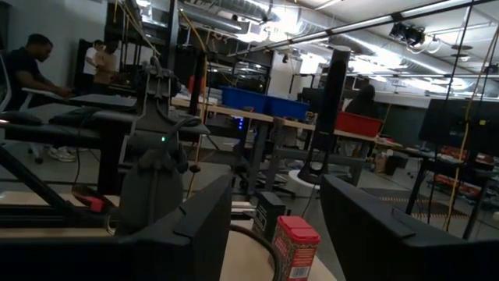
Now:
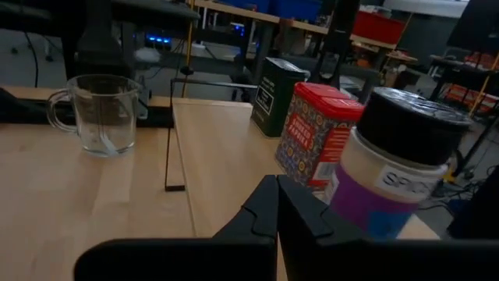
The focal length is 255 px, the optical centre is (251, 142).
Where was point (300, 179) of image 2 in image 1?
[283, 277]
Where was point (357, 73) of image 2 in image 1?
[345, 162]
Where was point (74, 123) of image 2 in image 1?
[114, 227]
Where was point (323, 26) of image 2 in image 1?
[311, 124]
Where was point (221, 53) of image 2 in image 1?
[221, 141]
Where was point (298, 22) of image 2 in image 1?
[289, 121]
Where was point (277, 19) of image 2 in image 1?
[271, 118]
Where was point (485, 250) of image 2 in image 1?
on the gripper
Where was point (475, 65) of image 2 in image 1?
[445, 157]
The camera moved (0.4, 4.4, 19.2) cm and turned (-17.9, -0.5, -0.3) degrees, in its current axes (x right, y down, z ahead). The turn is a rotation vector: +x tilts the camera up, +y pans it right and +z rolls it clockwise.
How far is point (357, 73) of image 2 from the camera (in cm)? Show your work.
Match in image 1: (345, 162)
Lens distortion: small
Without the rotation = (345, 162) rotated by (17.9, 0.5, 0.3) degrees = (350, 82)
Shift in y = 82 - 73 = 9 px, too small to triangulate
Estimated depth ≈ 271.4 cm
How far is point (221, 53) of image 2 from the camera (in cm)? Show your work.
Match in image 1: (221, 141)
Lens distortion: small
Without the rotation = (221, 141) rotated by (17.9, 0.5, 0.3) degrees = (222, 58)
Shift in y = 58 - 53 = 5 px, too small to triangulate
Estimated depth ≈ 326.5 cm
